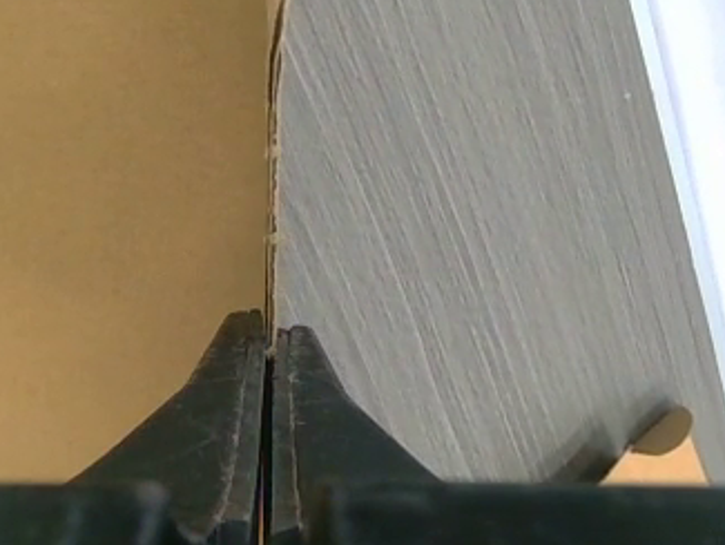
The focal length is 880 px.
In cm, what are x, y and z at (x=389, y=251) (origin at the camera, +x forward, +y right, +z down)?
(40.2, 1.2, -1.0)

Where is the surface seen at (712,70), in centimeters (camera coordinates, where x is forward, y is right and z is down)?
(50.4, 19.6, -11.4)

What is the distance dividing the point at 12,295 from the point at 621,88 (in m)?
0.360

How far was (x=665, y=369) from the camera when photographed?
0.537m

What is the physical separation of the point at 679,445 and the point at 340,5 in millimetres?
308

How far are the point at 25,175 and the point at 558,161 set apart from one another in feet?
1.005

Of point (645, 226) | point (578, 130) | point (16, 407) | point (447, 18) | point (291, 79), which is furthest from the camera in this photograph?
point (645, 226)

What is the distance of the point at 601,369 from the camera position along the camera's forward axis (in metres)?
0.501

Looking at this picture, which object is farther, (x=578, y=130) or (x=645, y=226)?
(x=645, y=226)

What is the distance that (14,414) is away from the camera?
234 mm

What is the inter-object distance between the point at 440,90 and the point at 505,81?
1.64 inches

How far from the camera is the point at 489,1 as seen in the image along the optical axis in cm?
41.7

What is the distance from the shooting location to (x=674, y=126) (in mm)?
514

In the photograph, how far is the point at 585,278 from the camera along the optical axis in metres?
0.484

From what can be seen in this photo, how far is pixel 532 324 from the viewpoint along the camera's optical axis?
46.3 centimetres

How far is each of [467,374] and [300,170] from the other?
0.141 meters

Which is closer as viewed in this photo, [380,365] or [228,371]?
[228,371]

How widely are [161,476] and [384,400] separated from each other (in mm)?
335

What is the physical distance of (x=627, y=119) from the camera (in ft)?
1.600

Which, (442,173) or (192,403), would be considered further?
(442,173)

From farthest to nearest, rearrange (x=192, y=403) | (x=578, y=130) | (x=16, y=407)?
(x=578, y=130), (x=16, y=407), (x=192, y=403)

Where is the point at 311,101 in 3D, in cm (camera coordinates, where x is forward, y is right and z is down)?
(36.7, -2.2, -7.2)

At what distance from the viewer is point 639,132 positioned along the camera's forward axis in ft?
1.621
